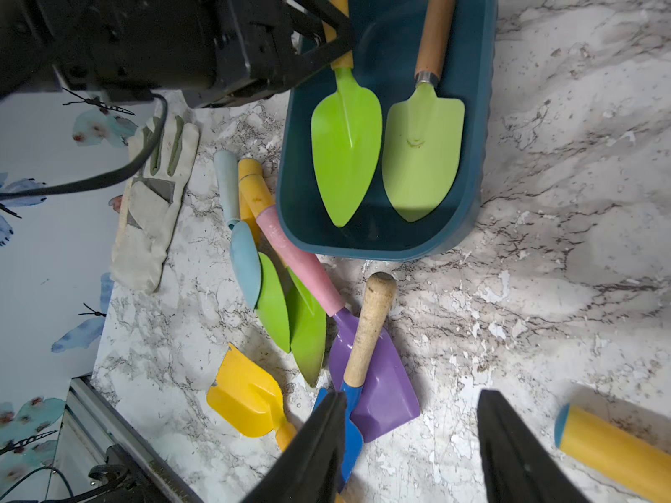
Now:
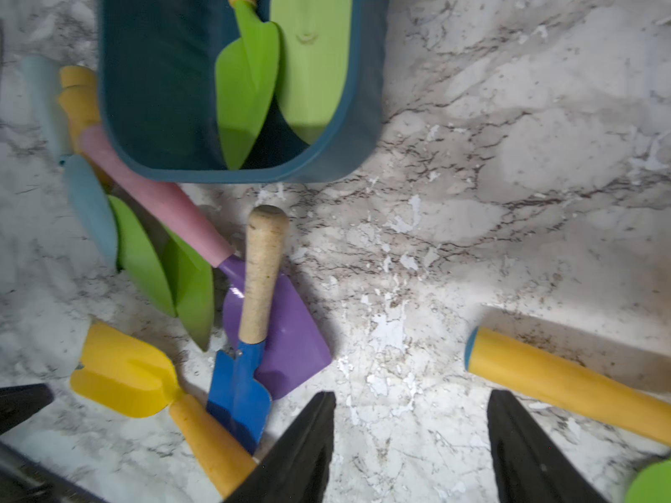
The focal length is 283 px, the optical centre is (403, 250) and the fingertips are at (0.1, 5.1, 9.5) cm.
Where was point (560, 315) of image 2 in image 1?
[661, 405]
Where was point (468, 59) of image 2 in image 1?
[557, 158]
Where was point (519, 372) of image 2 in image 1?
[616, 460]
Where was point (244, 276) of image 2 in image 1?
[356, 328]
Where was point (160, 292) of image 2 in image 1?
[282, 330]
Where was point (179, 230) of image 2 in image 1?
[308, 285]
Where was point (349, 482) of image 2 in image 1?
out of view
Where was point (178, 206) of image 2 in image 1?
[314, 267]
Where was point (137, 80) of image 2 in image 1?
[297, 175]
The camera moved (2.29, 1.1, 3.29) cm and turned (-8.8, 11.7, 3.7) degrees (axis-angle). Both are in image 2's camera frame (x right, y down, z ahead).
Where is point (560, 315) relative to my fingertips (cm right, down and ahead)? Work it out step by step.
Same point in image 1: (661, 405)
Lens distortion: small
Without the rotation = (661, 405) rotated by (8.8, -11.7, -3.7) degrees = (566, 324)
Shift in y = 324 − 315 = 9 px, too small to triangulate
Depth ≈ 16.4 cm
Right of the camera ≈ 9.1 cm
Down from the camera ≈ 3.6 cm
Offset = (right, down, depth) − fingertips = (9.1, 3.6, 16.4) − (0.1, 5.1, 9.5) = (9.0, -1.5, 6.9) cm
Is that point where the fingertips would close? no
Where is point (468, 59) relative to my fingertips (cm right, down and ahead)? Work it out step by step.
Same point in image 1: (557, 158)
Lens distortion: small, but non-square pixels can throw off triangulation
Depth ≈ 17.3 cm
Right of the camera ≈ 3.9 cm
Down from the camera ≈ -10.9 cm
Offset = (right, down, depth) − fingertips = (3.9, -10.9, 17.3) − (0.1, 5.1, 9.5) = (3.8, -16.0, 7.8) cm
Is that point where the fingertips would close? no
